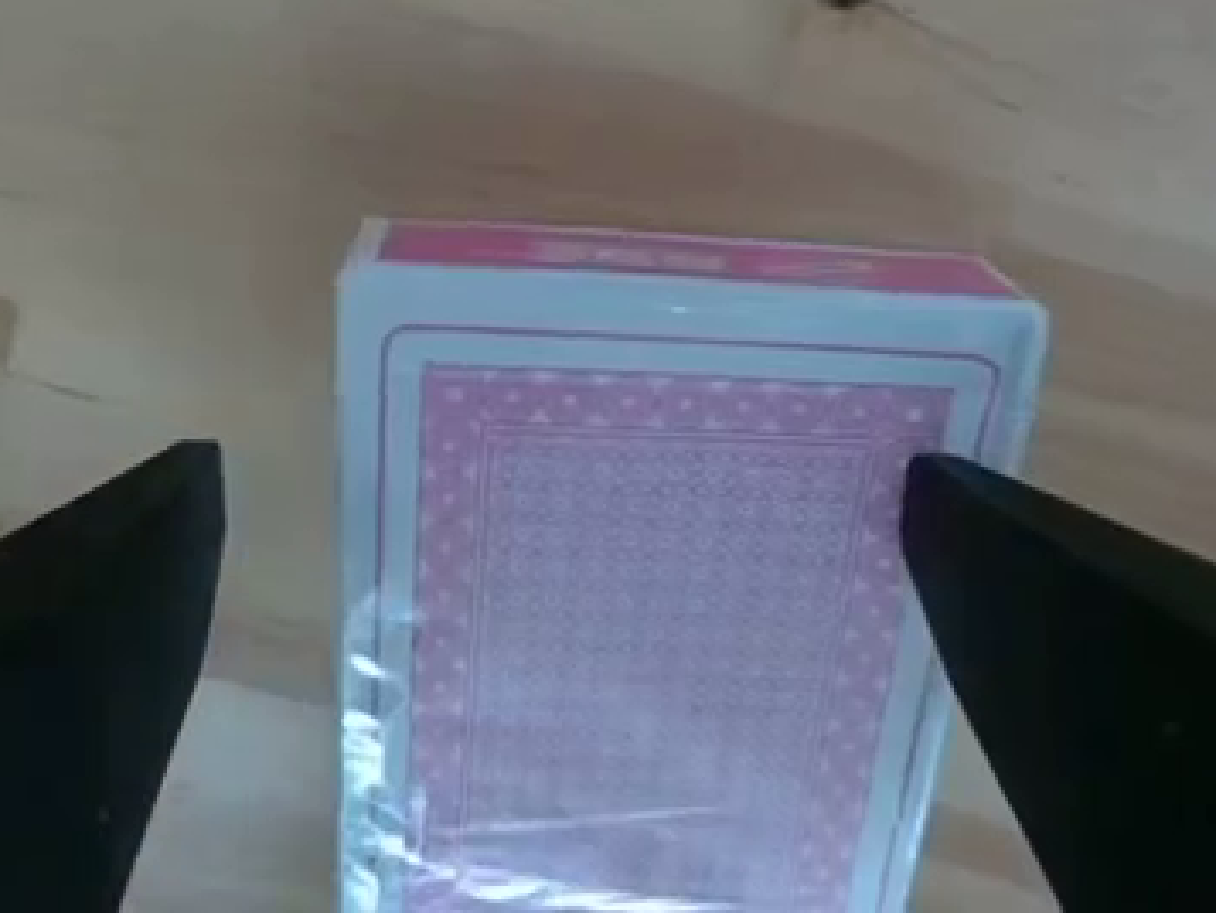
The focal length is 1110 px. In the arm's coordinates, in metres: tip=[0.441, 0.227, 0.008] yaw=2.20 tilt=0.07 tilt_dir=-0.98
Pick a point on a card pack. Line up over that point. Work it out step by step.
Card pack: at (679, 580)
Where the gripper would land: (576, 493)
Error right in the picture ≈ 0.011 m
Error up in the picture ≈ -0.008 m
Picture right, in the arm's axes = (cos(yaw), sin(yaw)) = (cos(2.20), sin(2.20)) = (-0.589, 0.808)
Picture up, in the arm's axes = (-sin(yaw), cos(yaw)) = (-0.808, -0.589)
Move = error right * picture right + error up * picture up = 0.011 * (-0.589, 0.808) + (-0.008) * (-0.808, -0.589) = (0.000, 0.014) m
Target = tip + move = (0.441, 0.227) + (0.000, 0.014) = (0.441, 0.241) m
Distance to move = sqrt(0.000^2 + 0.014^2) = 0.014 m
Lined up already (within 0.02 m)? 0.014 < 0.02, so yes
